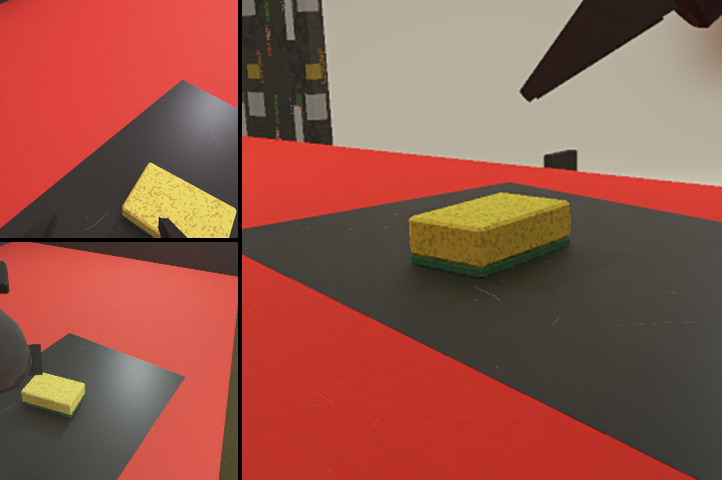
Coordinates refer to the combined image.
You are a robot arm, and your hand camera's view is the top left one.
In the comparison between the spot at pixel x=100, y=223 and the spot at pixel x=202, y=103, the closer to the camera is the spot at pixel x=100, y=223.
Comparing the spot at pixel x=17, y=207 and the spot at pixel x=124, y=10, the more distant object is the spot at pixel x=124, y=10.
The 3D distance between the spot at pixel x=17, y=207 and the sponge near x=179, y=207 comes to 7.0 inches.
